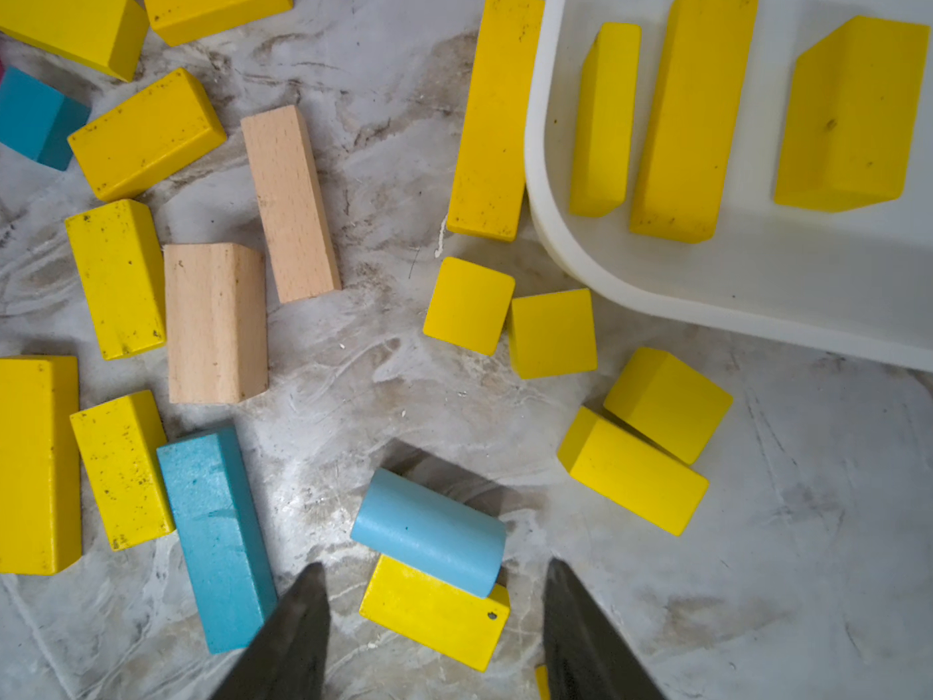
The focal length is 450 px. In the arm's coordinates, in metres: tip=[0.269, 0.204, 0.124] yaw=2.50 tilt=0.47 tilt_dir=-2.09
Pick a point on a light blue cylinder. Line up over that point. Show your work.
Light blue cylinder: at (429, 533)
Where the gripper would land: (453, 452)
Gap right in the picture ≈ -0.008 m
Gap up in the picture ≈ -0.024 m
Picture right, in the arm's axes = (cos(yaw), sin(yaw)) = (cos(2.50), sin(2.50)) = (-0.801, 0.598)
Picture up, in the arm's axes = (-sin(yaw), cos(yaw)) = (-0.598, -0.801)
Move = gap right × picture right + gap up × picture up = -0.008 × (-0.801, 0.598) + (-0.024) × (-0.598, -0.801) = (0.021, 0.014) m
New position = tip + move = (0.269, 0.204) + (0.021, 0.014) = (0.290, 0.218) m
Length of the move = √(0.021² + 0.014²) = 0.025 m
Lined up before moving (within 0.02 m)? 0.025 ≥ 0.02, so no
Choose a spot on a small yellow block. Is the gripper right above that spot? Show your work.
Small yellow block: at (430, 615)
Where the gripper would land: (453, 452)
Gap right in the picture ≈ -0.009 m
Gap up in the picture ≈ -0.063 m
Picture right, in the arm's axes = (cos(yaw), sin(yaw)) = (cos(2.50), sin(2.50)) = (-0.801, 0.598)
Picture up, in the arm's axes = (-sin(yaw), cos(yaw)) = (-0.598, -0.801)
Move = gap right × picture right + gap up × picture up = -0.009 × (-0.801, 0.598) + (-0.063) × (-0.598, -0.801) = (0.045, 0.045) m
New position = tip + move = (0.269, 0.204) + (0.045, 0.045) = (0.314, 0.249) m
Length of the move = √(0.045² + 0.045²) = 0.064 m
Lined up (within 0.02 m)? 0.064 ≥ 0.02, so no
